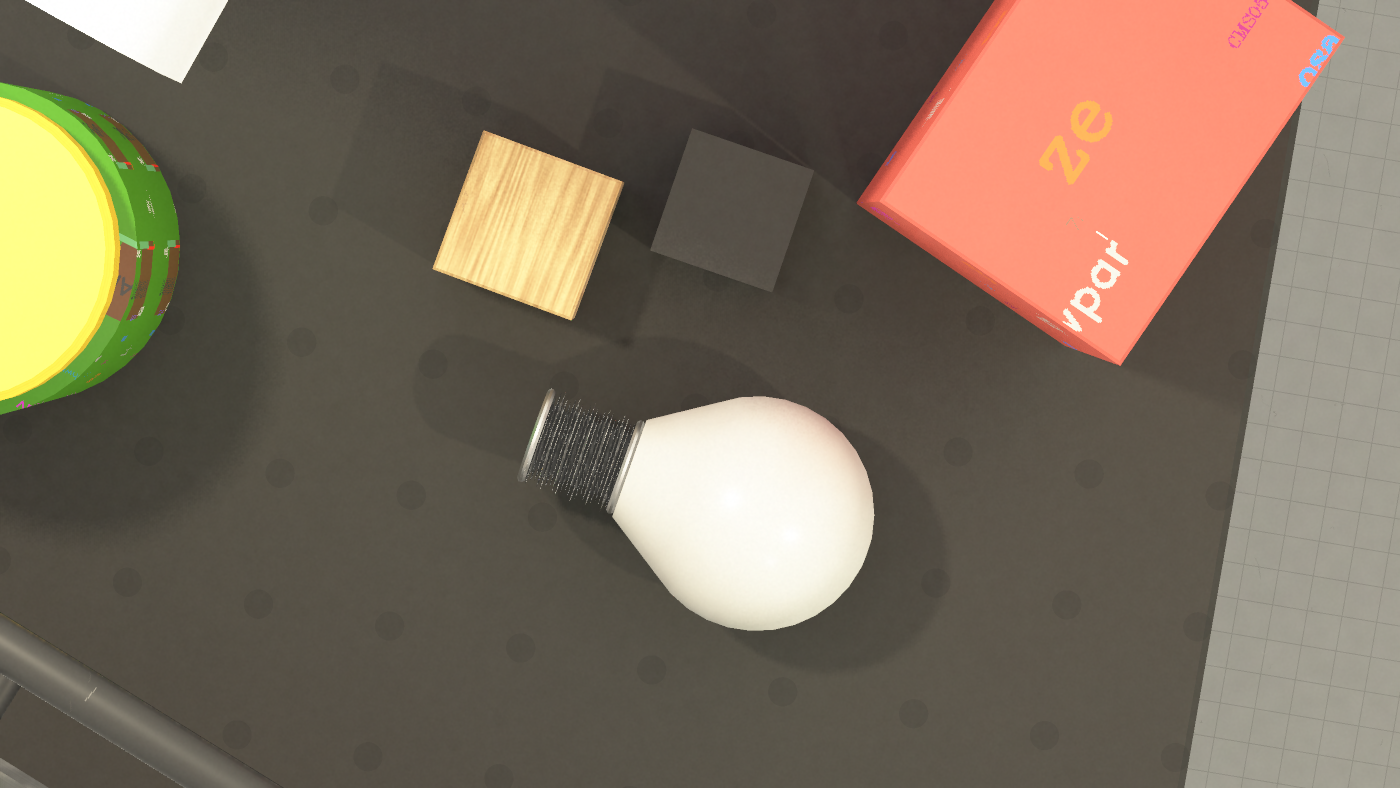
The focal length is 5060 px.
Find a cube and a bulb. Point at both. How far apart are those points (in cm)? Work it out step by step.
Cube: pixel (732, 210), depth ≈ 127.5 cm
Bulb: pixel (723, 501), depth ≈ 125.3 cm
Offset in the image plane ≈ 7.3 cm
Depth offset = 127.5 - 125.3 = 2.2 cm
Total distance = √(offset in the image plane² + depth offset²) = √(7.3² + 2.2²) = 7.6 cm
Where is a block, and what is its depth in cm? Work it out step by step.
Pixel: (528, 225)
Edge pixels: (458, 200), (598, 251)
Size in the image = √((598 - 458)² + (251 - 200)²) = 149 px
Physical size ≈ 3.7 cm
Depth = focal length × physical size / size in the image = 5060 × 3.7 / 149 = 125.7 cm
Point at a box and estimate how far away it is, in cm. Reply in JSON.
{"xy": [1095, 150], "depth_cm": 113.1}
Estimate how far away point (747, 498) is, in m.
1.252
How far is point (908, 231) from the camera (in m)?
1.227
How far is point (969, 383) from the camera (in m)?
1.309
